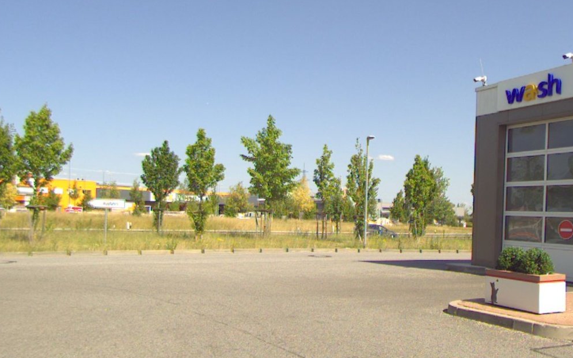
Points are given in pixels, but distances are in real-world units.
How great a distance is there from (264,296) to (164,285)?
227 centimetres

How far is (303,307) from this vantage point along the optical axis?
26.8 feet

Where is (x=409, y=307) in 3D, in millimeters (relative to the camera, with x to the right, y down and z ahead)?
(1823, 1825, 8245)

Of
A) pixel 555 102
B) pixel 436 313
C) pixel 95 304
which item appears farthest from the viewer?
pixel 555 102

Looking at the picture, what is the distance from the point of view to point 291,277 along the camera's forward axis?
11541mm

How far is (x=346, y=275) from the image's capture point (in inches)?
467

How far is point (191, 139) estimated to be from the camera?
26.9 meters

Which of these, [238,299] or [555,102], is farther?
[555,102]

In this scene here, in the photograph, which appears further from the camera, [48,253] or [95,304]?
[48,253]

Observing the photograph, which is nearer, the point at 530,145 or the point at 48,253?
the point at 530,145

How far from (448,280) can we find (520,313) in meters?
4.47

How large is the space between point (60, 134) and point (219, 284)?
50.5ft

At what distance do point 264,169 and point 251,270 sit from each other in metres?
17.5

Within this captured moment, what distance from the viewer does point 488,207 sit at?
13.8 m

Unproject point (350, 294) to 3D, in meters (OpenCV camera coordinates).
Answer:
(1.09, 1.89, 9.51)

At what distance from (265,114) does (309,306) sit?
77.4 ft

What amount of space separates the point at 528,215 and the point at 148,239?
49.6 ft

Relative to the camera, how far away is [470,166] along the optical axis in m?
14.4

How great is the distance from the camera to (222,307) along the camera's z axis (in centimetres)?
829

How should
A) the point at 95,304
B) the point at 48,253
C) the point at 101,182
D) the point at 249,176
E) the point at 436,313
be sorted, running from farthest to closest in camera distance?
1. the point at 101,182
2. the point at 249,176
3. the point at 48,253
4. the point at 95,304
5. the point at 436,313

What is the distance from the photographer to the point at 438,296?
9216mm

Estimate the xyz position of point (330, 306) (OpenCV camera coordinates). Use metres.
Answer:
(0.64, 1.79, 8.15)

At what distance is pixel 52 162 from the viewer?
75.6ft
